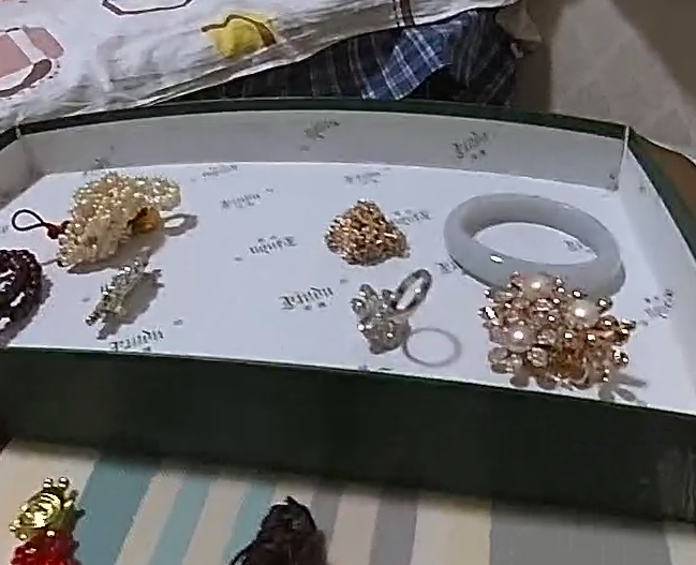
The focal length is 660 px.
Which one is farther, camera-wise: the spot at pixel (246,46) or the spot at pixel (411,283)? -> The spot at pixel (246,46)
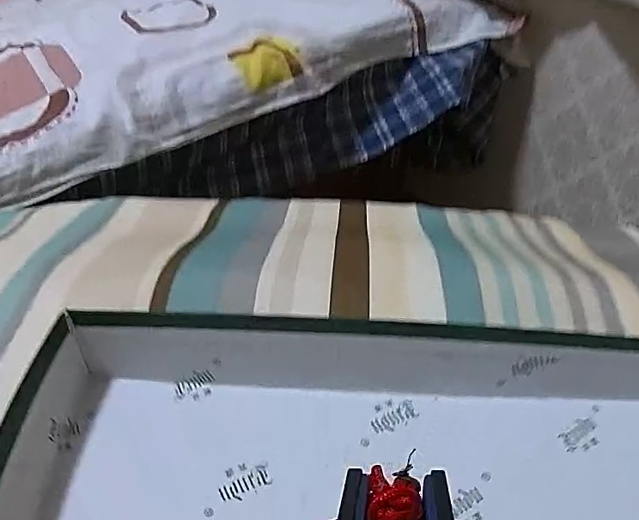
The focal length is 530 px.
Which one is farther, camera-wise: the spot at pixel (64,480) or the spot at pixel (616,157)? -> The spot at pixel (616,157)
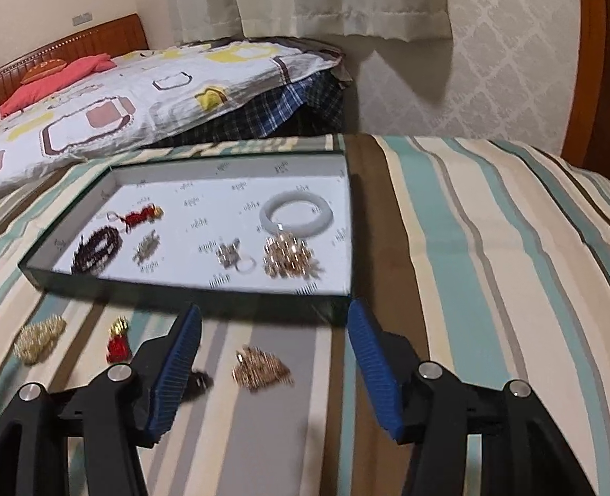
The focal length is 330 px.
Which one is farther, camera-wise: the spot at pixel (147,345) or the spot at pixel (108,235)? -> The spot at pixel (108,235)
